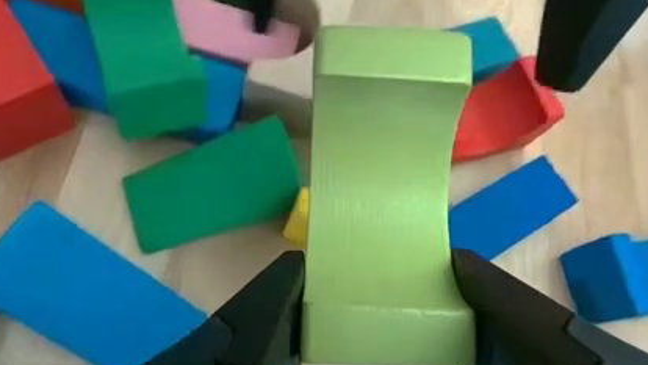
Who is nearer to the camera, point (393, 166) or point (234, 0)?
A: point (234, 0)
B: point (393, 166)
B
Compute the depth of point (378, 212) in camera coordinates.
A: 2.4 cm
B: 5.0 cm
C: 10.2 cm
C
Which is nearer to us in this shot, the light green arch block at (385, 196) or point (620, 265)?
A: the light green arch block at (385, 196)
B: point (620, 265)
A
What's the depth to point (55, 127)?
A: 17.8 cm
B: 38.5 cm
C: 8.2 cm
A
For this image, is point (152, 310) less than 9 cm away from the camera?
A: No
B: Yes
A
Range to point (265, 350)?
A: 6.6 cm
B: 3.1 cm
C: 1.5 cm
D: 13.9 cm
A
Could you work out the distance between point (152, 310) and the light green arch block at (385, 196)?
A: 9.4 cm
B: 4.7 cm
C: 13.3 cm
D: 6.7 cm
A
